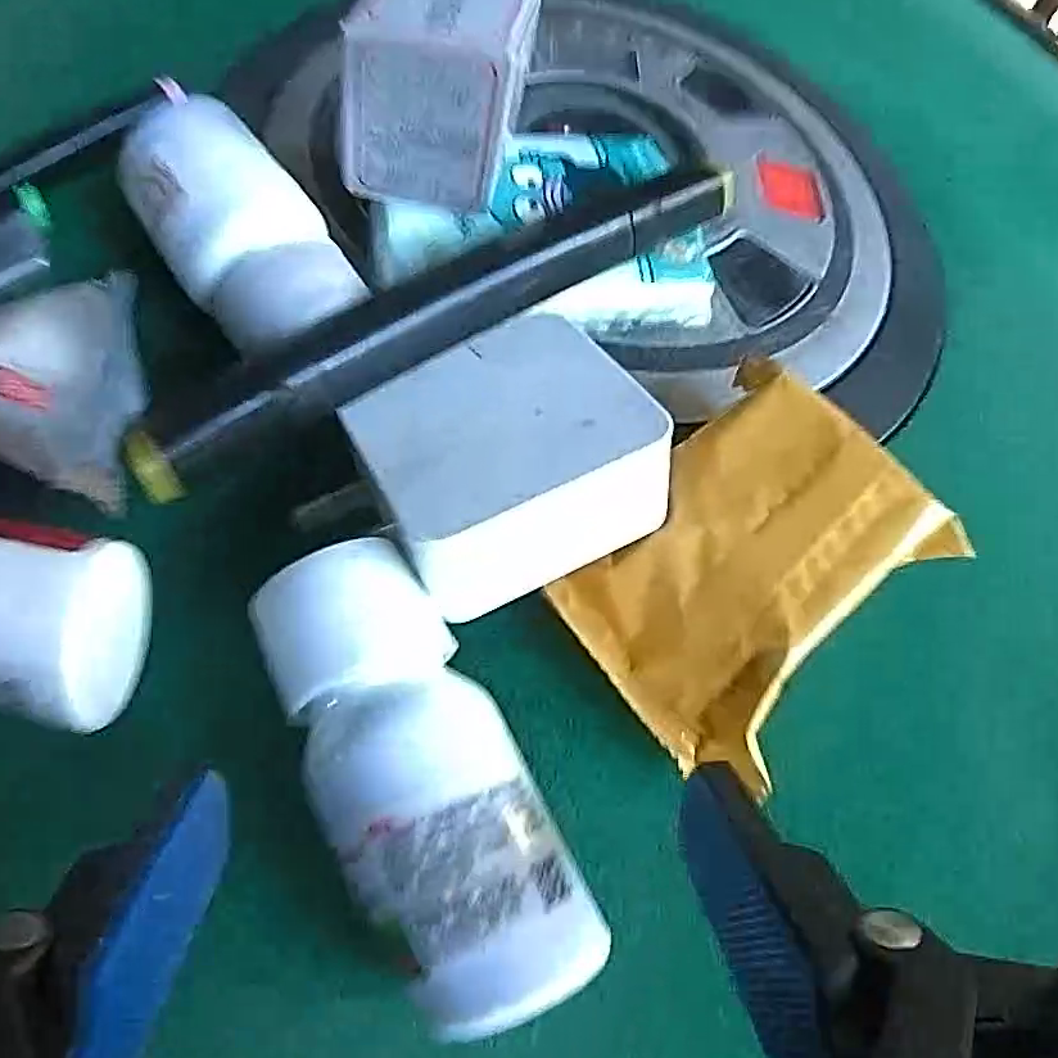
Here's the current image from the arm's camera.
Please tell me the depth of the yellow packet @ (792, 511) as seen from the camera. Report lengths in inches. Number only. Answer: 5.5
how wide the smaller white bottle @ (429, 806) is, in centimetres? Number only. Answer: 3.3
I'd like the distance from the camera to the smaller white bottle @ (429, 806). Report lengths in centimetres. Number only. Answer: 11.2
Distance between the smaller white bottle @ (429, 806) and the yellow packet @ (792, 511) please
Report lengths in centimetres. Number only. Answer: 8.7
